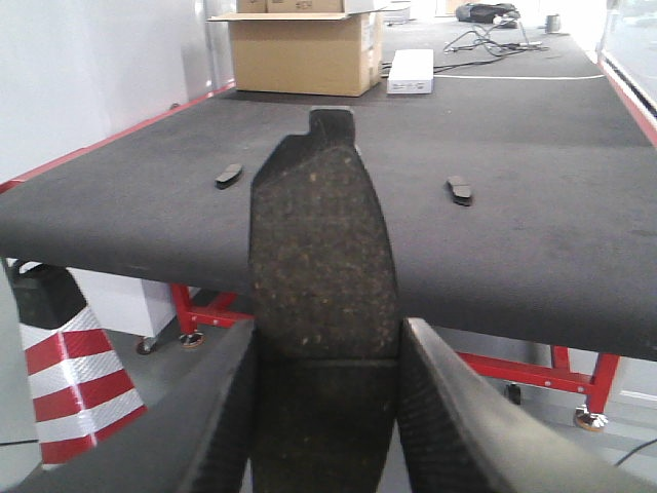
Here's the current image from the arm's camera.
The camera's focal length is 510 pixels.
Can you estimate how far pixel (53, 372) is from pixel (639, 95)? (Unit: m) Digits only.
1.72
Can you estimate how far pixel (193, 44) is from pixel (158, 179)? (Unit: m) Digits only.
0.84
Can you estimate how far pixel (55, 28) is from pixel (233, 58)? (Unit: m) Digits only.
0.59
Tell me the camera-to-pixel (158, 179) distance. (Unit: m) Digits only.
1.05
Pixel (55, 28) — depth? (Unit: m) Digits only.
1.23
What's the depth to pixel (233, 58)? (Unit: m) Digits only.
1.71
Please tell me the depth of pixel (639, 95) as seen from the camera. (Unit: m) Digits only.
1.49
